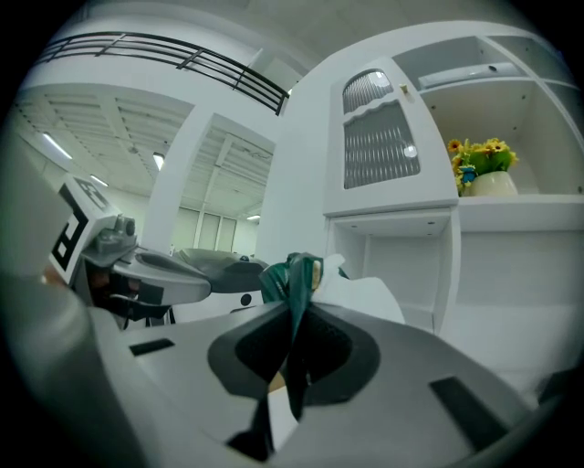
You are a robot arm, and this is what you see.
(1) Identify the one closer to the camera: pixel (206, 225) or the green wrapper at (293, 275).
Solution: green wrapper at (293, 275)
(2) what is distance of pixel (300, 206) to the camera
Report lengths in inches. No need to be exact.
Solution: 36
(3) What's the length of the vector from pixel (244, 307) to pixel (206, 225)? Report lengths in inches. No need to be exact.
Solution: 237
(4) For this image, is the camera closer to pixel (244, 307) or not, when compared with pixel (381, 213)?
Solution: No
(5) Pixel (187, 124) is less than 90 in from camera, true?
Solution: Yes
